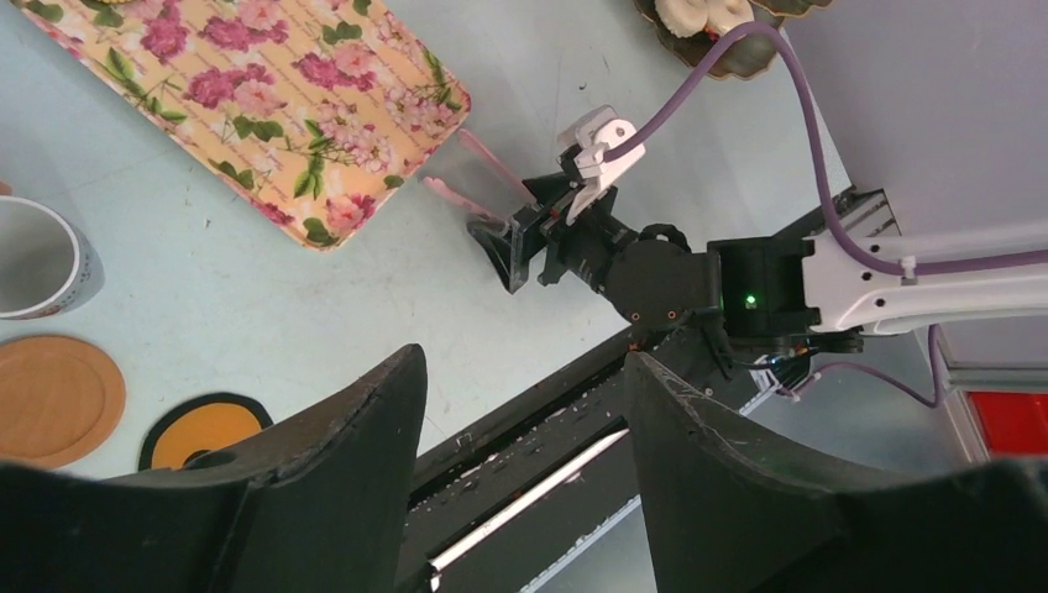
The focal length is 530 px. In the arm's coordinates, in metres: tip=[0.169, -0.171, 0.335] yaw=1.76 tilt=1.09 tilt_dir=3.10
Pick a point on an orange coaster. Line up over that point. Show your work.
Orange coaster: pixel (63, 394)
Going straight down, the gripper lands at: (365, 373)
Gap right in the picture ≈ -0.201 m
Gap up in the picture ≈ -0.016 m
Picture right, in the arm's axes = (cos(yaw), sin(yaw)) = (cos(1.76), sin(1.76)) = (-0.188, 0.982)
Picture up, in the arm's axes = (-sin(yaw), cos(yaw)) = (-0.982, -0.188)
Move = gap right × picture right + gap up × picture up = -0.201 × (-0.188, 0.982) + (-0.016) × (-0.982, -0.188) = (0.054, -0.194) m
New position = tip + move = (0.169, -0.171) + (0.054, -0.194) = (0.223, -0.365) m
Length of the move = √(0.054² + (-0.194)²) = 0.201 m
Lined up before moving (within 0.02 m)? 0.201 ≥ 0.02, so no
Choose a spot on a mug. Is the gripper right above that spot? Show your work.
Mug: pixel (48, 258)
Going straight down, the gripper lands at: (365, 373)
Gap right in the picture ≈ -0.213 m
Gap up in the picture ≈ 0.075 m
Picture right, in the arm's axes = (cos(yaw), sin(yaw)) = (cos(1.76), sin(1.76)) = (-0.188, 0.982)
Picture up, in the arm's axes = (-sin(yaw), cos(yaw)) = (-0.982, -0.188)
Move = gap right × picture right + gap up × picture up = -0.213 × (-0.188, 0.982) + 0.075 × (-0.982, -0.188) = (-0.034, -0.223) m
New position = tip + move = (0.169, -0.171) + (-0.034, -0.223) = (0.135, -0.394) m
Length of the move = √((-0.034)² + (-0.223)²) = 0.226 m
Lined up (within 0.02 m)? 0.226 ≥ 0.02, so no
